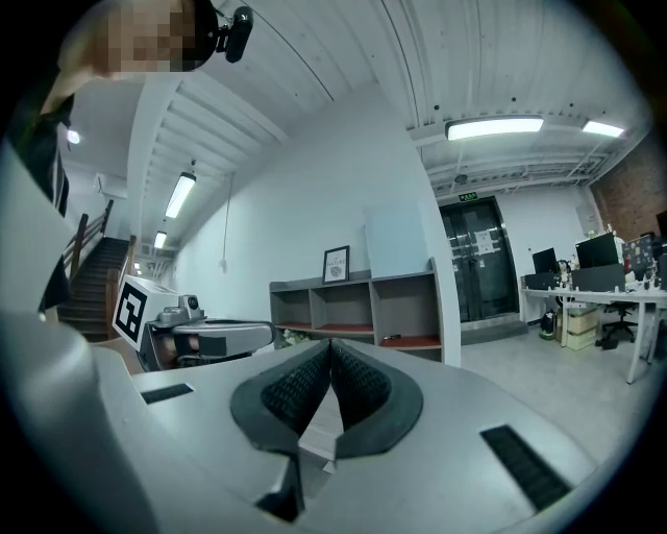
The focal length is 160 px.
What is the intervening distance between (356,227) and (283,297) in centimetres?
63.9

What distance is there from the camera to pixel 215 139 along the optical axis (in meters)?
1.215

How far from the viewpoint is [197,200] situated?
2.123 meters

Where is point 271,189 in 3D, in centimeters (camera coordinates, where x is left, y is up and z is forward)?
(55.1, 65.7, 125.6)

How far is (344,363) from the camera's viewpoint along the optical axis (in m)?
0.091

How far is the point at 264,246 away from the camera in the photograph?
120.2 cm

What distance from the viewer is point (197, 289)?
2.004 meters

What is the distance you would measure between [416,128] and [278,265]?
2.066 m

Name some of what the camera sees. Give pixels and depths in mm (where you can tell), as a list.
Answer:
- panel [396, 239]: 626 mm
- shelf [354, 277]

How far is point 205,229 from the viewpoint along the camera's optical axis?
79.94 inches

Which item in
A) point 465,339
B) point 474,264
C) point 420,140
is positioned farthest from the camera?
point 474,264

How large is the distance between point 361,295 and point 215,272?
1.828 metres

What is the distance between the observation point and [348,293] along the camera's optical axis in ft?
2.646

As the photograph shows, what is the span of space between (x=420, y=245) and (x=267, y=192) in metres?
1.306

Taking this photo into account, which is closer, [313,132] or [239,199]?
[313,132]

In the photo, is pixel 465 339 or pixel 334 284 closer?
pixel 334 284

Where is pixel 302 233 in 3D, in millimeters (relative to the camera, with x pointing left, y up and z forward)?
(206, 203, 1011)

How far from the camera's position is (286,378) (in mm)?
64
